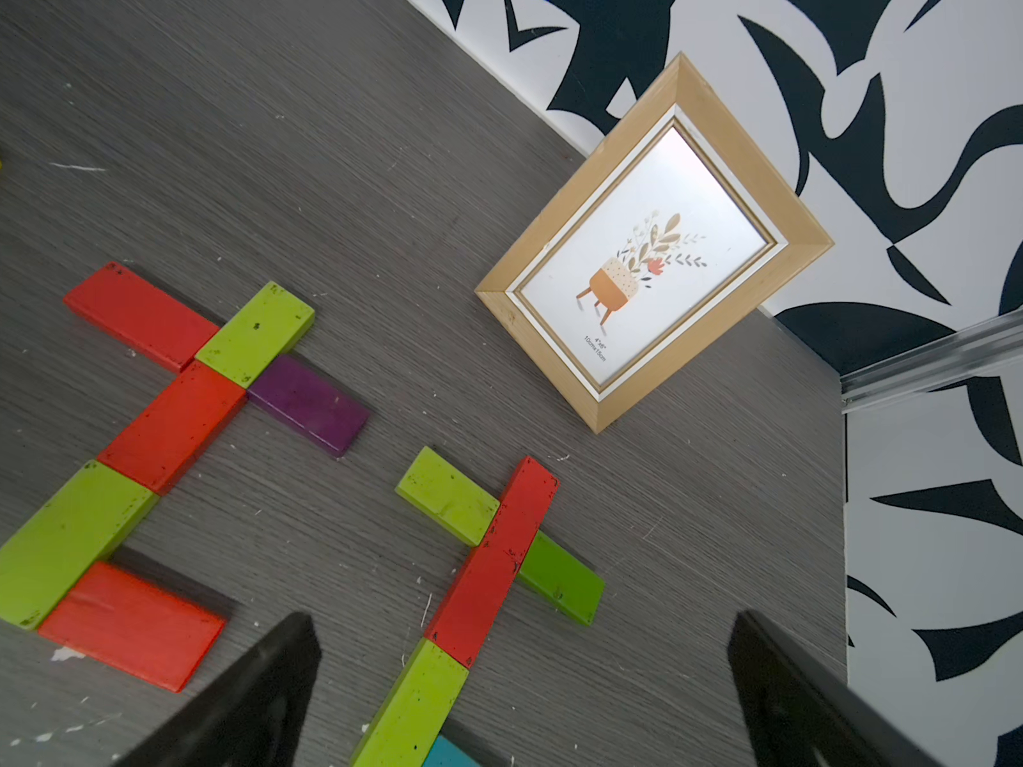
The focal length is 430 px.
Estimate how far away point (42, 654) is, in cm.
18.2
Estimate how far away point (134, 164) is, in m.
0.267
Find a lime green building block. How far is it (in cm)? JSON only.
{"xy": [403, 730], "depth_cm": 21.3}
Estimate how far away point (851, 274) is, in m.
0.490
